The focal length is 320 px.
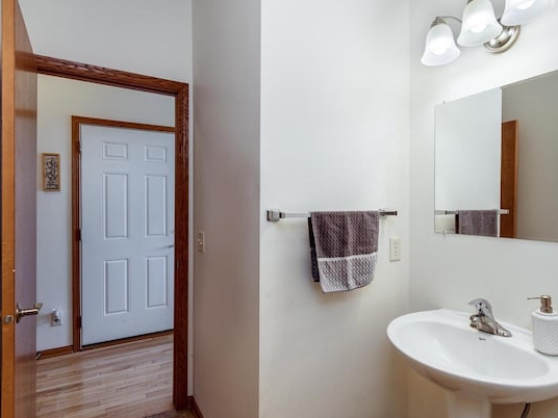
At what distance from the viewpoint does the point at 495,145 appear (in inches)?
48.5

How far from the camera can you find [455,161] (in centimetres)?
138

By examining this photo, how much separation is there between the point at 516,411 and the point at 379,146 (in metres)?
1.19

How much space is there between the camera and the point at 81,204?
285 centimetres

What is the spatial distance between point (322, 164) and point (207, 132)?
782 millimetres

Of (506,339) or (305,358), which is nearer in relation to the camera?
(506,339)

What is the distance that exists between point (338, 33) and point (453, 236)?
1036 millimetres

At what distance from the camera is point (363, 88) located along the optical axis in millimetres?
1450

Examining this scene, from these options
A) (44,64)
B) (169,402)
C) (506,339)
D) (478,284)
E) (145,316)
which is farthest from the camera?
(145,316)

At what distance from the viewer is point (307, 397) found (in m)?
1.32

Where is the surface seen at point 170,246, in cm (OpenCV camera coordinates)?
(-109, 38, 327)

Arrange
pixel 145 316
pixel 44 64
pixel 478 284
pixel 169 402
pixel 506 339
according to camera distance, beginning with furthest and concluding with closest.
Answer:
pixel 145 316 → pixel 169 402 → pixel 44 64 → pixel 478 284 → pixel 506 339

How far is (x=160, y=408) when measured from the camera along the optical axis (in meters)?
2.09

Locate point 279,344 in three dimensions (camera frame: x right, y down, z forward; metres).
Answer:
(0.00, 0.54, 1.26)

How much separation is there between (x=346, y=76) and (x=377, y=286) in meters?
0.99

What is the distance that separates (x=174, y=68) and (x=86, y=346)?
251cm

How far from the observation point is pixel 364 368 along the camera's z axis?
4.83 ft

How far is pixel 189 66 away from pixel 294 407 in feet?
6.55

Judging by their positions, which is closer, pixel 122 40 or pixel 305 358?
pixel 305 358

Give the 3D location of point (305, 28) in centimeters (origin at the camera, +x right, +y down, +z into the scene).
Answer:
(11, -74, 130)

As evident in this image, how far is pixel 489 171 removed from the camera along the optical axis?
1.26m

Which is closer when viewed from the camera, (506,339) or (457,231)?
(506,339)

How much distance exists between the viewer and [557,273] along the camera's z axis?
1.04 metres
